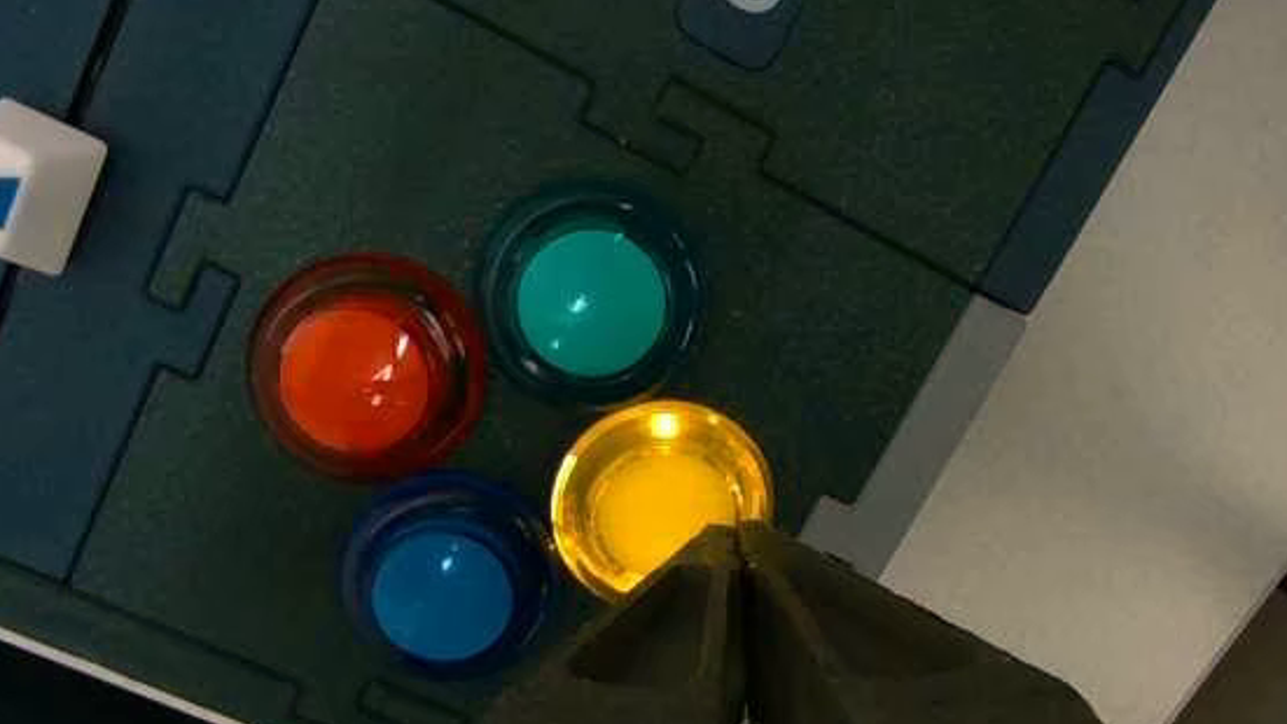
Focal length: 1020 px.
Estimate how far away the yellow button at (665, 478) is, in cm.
14.7
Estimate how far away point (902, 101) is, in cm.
14.0
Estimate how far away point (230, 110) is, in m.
0.133
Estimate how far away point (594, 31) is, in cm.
13.5
